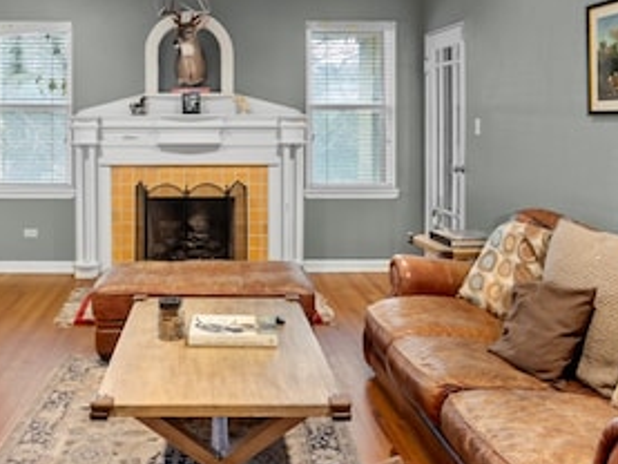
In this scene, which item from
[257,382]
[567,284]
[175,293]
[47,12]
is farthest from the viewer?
[47,12]

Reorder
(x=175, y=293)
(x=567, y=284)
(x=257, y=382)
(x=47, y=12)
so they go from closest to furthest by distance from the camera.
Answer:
(x=257, y=382)
(x=567, y=284)
(x=175, y=293)
(x=47, y=12)

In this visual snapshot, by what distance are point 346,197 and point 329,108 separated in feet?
2.63

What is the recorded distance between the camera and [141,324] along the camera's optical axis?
3.02 metres

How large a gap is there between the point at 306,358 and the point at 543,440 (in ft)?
2.68

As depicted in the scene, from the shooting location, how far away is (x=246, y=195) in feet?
19.4

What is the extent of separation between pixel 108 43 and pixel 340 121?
7.04ft

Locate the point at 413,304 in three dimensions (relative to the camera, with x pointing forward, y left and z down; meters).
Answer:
(3.64, -0.49, 0.34)

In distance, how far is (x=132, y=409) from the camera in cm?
220

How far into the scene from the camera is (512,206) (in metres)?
4.65

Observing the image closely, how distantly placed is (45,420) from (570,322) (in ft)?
7.35

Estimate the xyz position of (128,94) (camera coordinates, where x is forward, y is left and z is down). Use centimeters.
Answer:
(596, 157, -119)

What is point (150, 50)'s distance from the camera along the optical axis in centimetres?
585

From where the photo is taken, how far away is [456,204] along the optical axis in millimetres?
5663

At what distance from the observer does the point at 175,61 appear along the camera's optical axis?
234 inches

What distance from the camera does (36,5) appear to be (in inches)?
225

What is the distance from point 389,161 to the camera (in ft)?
21.0

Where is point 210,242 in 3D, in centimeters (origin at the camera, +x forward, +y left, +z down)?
(598, 84, 8)

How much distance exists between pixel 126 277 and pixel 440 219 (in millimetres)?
2851

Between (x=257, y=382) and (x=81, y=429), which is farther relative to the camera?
(x=81, y=429)

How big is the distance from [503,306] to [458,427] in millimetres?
1157

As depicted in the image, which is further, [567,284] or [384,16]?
[384,16]

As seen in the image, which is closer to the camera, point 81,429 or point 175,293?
point 81,429
